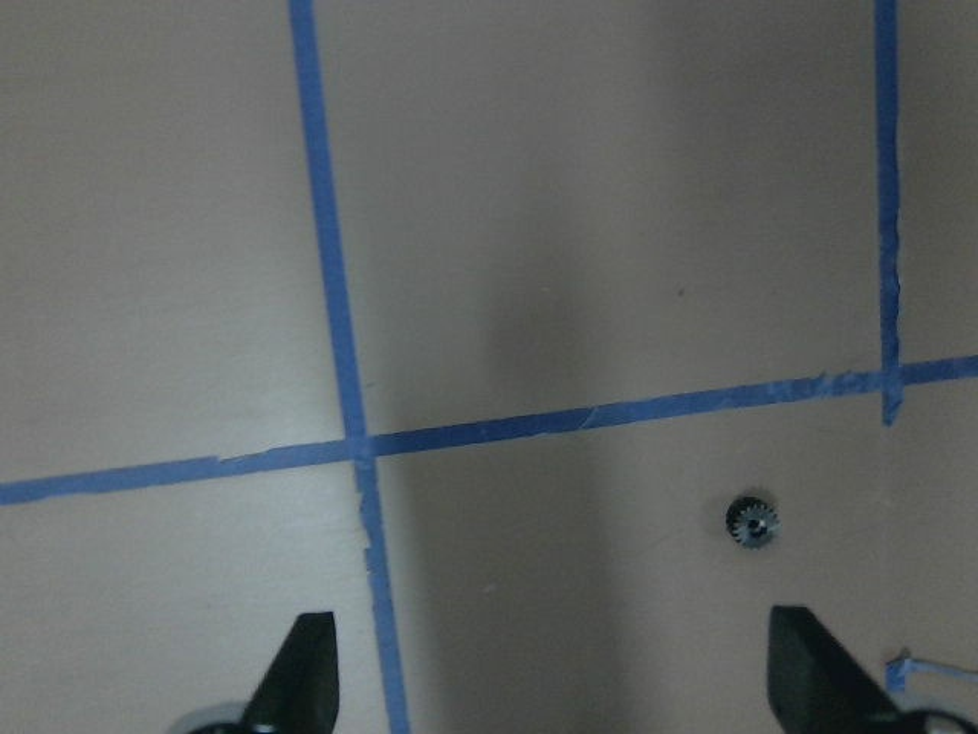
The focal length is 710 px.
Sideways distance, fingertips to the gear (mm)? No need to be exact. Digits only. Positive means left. -107
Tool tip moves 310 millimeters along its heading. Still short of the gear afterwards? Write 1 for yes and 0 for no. 0
